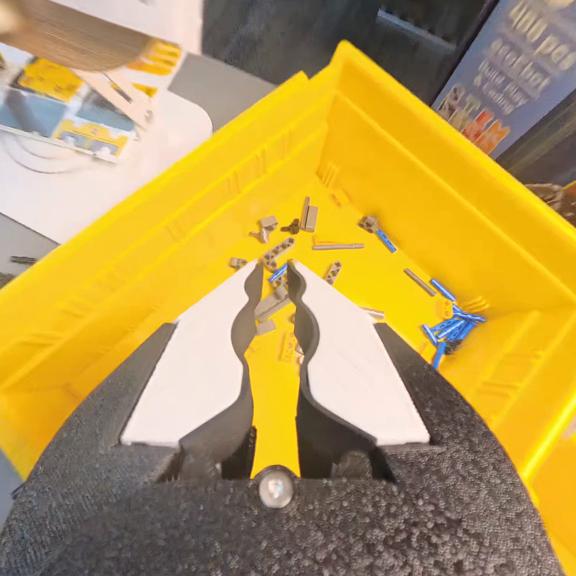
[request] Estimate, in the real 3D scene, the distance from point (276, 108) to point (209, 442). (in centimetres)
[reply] about 17.3 cm
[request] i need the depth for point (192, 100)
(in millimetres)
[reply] about 285 mm
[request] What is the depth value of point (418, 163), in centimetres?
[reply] about 19.6 cm
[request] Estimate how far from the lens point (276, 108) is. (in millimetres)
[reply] about 173 mm
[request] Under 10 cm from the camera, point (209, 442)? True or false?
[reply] true
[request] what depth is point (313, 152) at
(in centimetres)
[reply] about 23.9 cm
